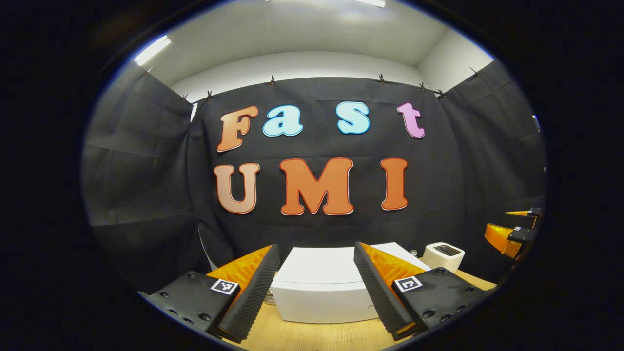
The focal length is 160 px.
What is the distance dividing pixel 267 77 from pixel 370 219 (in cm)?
126.4

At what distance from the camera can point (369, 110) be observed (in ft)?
2.621

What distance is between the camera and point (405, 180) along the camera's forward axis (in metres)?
0.726

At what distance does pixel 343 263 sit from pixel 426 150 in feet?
2.714

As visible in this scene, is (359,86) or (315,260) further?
(359,86)

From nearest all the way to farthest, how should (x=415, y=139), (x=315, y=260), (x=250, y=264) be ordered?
(x=250, y=264), (x=315, y=260), (x=415, y=139)

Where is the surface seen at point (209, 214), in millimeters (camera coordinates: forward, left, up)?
(839, 676, -278)

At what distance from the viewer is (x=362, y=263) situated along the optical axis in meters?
0.113

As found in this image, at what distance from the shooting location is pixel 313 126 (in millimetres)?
811

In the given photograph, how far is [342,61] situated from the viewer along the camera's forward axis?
0.894 metres

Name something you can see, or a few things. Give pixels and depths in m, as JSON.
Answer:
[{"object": "shut microwave", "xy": [321, 287], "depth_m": 0.278}]

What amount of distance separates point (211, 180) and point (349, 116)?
37.03 inches

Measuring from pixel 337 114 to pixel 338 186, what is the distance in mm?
452

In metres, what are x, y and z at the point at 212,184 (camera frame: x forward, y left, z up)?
(0.840, 0.630, -0.050)

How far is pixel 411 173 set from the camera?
727mm

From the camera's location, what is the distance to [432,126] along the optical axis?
0.757 m

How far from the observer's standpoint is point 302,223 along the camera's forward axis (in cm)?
76.5
